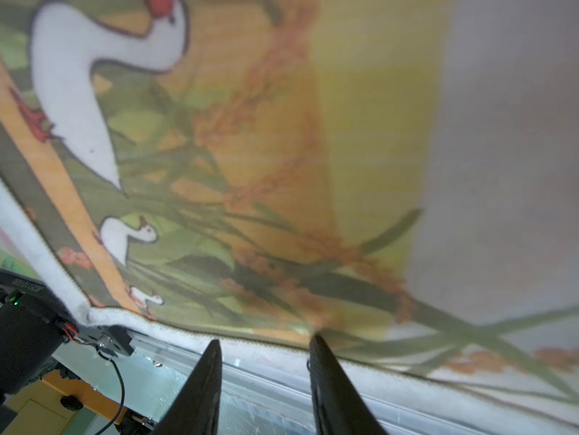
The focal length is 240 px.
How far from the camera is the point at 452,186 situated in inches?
2.14

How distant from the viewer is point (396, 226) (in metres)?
0.065

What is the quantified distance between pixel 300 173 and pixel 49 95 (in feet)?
0.231

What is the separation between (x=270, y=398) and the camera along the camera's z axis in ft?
0.617

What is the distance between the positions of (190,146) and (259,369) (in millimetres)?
150

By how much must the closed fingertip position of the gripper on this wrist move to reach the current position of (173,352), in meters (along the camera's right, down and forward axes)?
(-0.091, 0.060, 0.107)

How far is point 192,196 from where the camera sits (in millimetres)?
70

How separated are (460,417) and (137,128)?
17.1 cm

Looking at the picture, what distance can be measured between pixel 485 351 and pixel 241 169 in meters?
0.101

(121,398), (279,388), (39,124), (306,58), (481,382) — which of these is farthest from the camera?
(121,398)

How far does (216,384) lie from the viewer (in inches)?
3.18

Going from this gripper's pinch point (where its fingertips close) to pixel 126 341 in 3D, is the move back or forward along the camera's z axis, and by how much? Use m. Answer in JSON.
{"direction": "forward", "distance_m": 0.114}

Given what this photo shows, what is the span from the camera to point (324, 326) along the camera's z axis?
4.27 inches

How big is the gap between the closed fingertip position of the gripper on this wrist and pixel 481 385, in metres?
0.086

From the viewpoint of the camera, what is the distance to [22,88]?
0.059 metres

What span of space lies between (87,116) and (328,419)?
10.7cm

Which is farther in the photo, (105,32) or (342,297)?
(342,297)

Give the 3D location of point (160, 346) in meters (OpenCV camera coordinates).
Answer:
(-0.115, 0.107, 0.206)

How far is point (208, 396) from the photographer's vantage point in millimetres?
71

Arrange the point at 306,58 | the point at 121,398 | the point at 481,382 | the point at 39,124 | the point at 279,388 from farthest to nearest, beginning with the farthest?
the point at 121,398, the point at 279,388, the point at 481,382, the point at 39,124, the point at 306,58

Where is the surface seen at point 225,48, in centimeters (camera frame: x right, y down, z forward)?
(-1.2, -3.0, 4.4)

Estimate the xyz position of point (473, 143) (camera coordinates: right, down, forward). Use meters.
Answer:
(0.034, -0.013, 0.049)

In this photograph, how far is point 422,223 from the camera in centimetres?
6.3

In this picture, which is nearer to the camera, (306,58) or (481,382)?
(306,58)

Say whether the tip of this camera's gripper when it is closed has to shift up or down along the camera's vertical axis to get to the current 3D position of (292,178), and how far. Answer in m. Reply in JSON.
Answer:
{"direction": "up", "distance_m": 0.058}

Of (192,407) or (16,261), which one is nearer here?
(192,407)

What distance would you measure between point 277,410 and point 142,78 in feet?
0.761
